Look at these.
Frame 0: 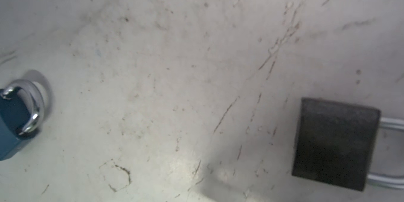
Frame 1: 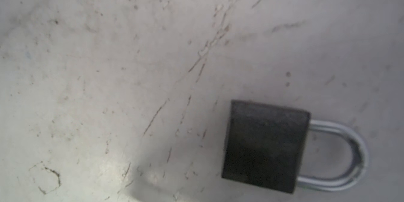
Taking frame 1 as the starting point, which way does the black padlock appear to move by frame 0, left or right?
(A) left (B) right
B
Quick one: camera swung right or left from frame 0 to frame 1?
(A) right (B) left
A
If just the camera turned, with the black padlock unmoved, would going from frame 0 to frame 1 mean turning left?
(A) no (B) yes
A
